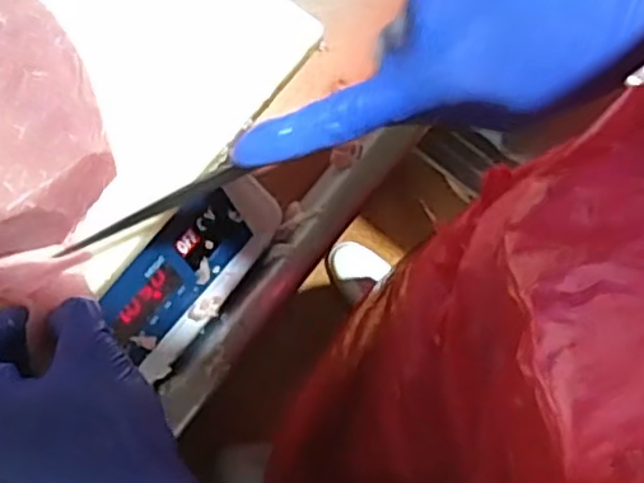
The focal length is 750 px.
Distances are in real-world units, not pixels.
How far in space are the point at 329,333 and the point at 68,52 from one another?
41.20 inches

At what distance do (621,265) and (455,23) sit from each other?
4.79 inches

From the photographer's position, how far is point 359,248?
1449 millimetres

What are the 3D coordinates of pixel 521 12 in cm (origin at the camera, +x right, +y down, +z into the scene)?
(7.2, -8.6, 29.4)

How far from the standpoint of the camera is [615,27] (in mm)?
290

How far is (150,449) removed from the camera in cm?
30.9

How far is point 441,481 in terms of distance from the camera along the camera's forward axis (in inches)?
16.54

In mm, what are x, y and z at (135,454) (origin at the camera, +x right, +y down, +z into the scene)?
(-78, 88, 303)

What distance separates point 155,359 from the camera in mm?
530

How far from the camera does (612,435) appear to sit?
17.8 cm

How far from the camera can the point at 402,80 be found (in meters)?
0.308

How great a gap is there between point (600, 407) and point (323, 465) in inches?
21.40

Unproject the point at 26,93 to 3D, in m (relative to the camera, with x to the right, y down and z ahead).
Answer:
(-0.151, -0.075, 0.362)

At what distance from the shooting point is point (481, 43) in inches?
11.75

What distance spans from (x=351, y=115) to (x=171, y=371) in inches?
11.45

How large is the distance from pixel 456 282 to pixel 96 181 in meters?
0.190

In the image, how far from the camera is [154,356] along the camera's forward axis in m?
0.530
